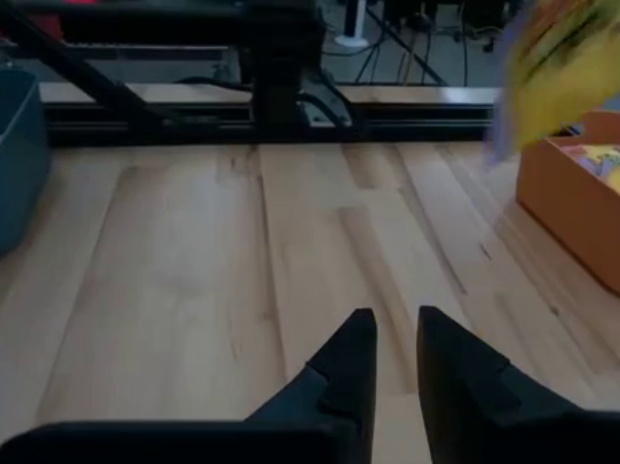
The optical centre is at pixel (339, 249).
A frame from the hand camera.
Q1. Please report the offset of the yellow packet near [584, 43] from the fingertips as a signed x, y, z triple in millimetres along the camera axes x right, y down, z forward.
A1. (68, -86, 34)

